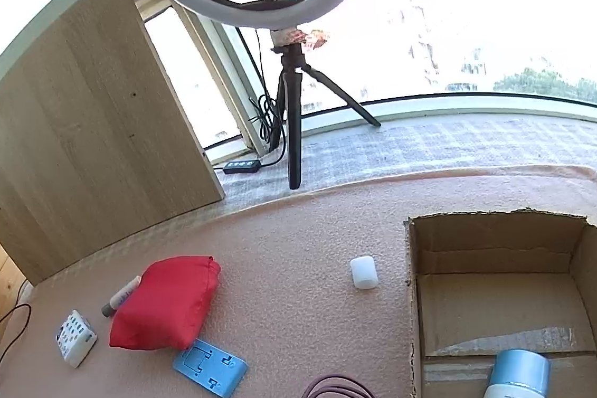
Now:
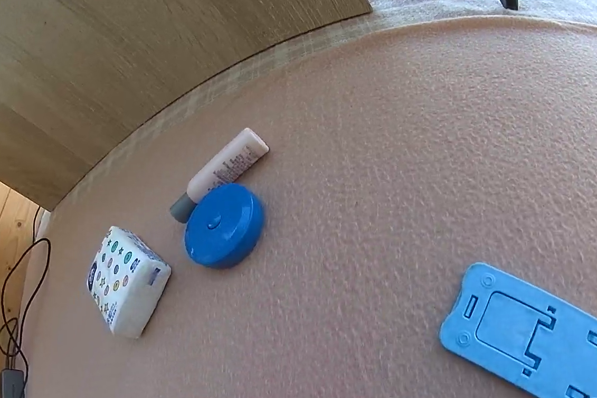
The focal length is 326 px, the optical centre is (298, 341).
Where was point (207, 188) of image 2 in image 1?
[118, 302]
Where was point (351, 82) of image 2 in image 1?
[188, 253]
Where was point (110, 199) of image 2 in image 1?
[75, 293]
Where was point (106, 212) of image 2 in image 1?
[71, 300]
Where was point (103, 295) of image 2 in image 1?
[64, 342]
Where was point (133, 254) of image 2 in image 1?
[81, 326]
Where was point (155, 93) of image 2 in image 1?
[110, 232]
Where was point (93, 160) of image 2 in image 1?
[69, 261]
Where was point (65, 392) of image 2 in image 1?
out of view
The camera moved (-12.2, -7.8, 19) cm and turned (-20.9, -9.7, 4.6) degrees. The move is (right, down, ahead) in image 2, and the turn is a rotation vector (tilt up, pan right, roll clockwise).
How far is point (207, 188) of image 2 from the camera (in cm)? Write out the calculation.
Match in image 1: (118, 302)
Lens distortion: too large to triangulate
Depth by eye ≈ 16.8 cm
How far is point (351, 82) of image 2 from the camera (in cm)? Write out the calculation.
Match in image 1: (188, 253)
Lens distortion: too large to triangulate
Depth by eye ≈ 14.7 cm
